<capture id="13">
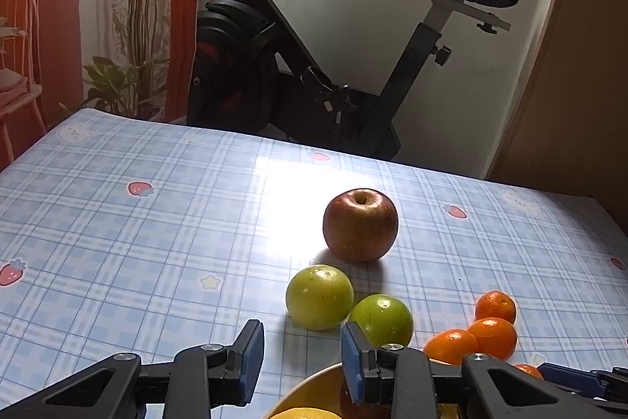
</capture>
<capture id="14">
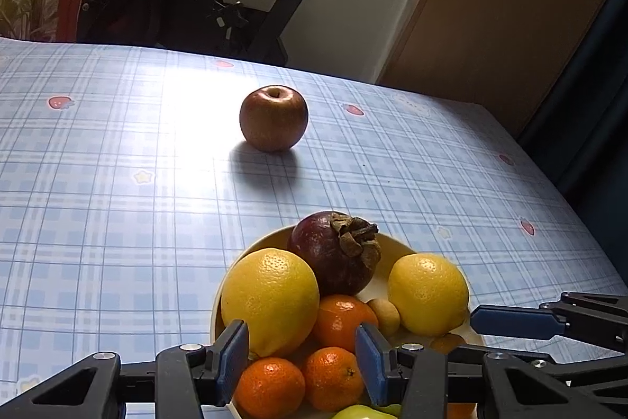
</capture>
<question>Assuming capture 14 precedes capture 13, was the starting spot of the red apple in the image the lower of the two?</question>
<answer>no</answer>
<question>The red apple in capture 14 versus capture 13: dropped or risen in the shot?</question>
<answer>risen</answer>
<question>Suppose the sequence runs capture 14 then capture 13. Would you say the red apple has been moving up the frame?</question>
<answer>no</answer>
